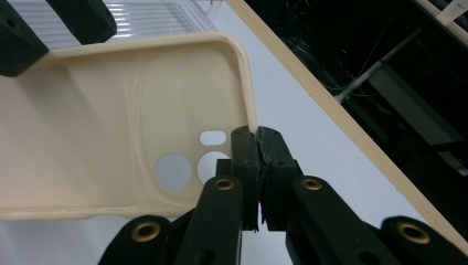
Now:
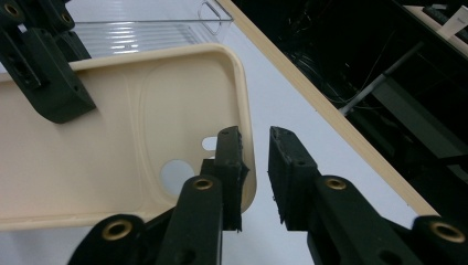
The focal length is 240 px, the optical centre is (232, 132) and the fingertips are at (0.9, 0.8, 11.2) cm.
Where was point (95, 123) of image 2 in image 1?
[52, 105]
